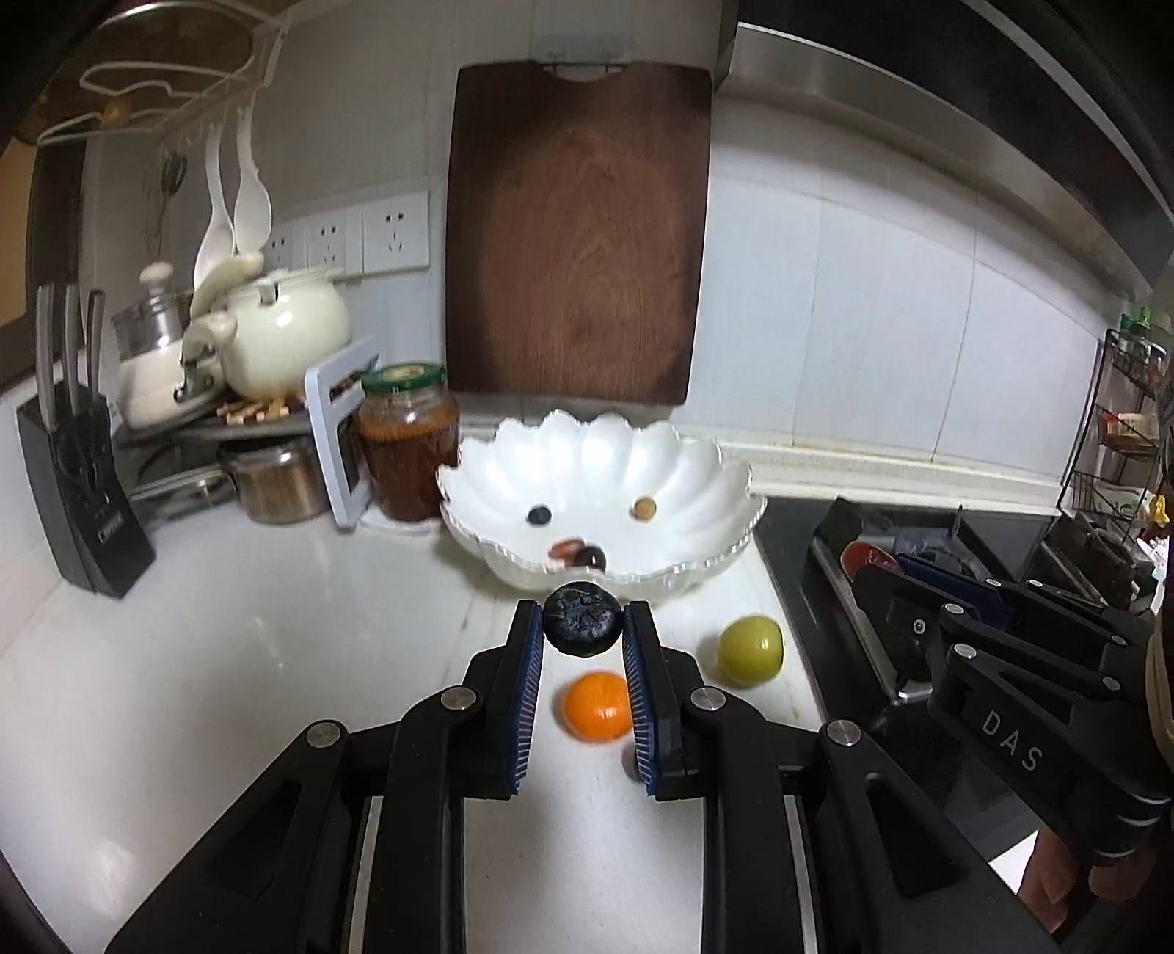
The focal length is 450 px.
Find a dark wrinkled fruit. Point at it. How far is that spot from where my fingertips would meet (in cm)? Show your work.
Where the fingertips would meet: at (581, 616), depth ≈ 13.1 cm
Dark wrinkled fruit: at (580, 614), depth ≈ 11.8 cm
Ahead = object depth - fingertip depth = 11.8 - 13.1 = -1.3 cm
Right of the fingertips ≈ 0.0 cm
Down from the fingertips ≈ -0.4 cm
Straight-line distance = sqrt(ahead^2 + right^2 + down^2) = sqrt((-1.3)^2 + 0.0^2 + (-0.4)^2) = 1.4 cm
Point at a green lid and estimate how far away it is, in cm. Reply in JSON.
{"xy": [393, 379], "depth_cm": 37.5}
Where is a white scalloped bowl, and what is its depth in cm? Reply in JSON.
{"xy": [588, 472], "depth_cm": 50.5}
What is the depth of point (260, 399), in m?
0.372
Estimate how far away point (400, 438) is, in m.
0.380
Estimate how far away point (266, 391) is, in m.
0.365
